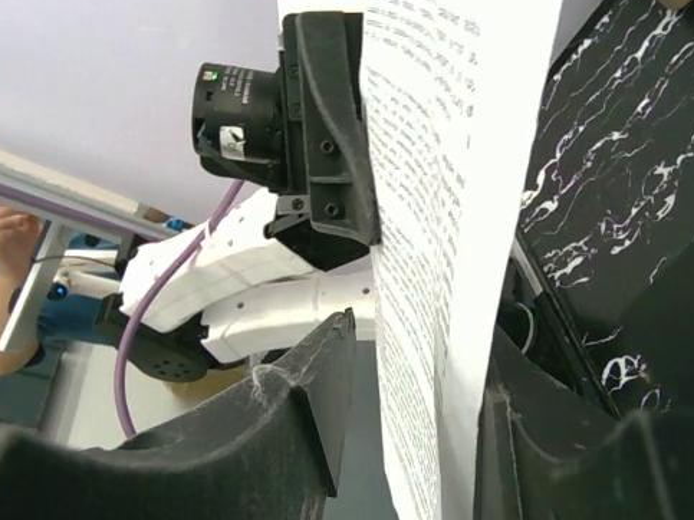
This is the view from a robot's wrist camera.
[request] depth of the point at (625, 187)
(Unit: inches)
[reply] 22.2 in
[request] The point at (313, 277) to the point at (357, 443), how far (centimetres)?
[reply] 34.9 cm
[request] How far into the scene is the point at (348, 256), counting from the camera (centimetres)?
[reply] 44.6 cm
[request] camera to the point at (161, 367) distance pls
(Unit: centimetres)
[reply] 58.7 cm
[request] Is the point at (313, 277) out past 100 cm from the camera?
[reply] no
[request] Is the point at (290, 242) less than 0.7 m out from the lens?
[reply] yes
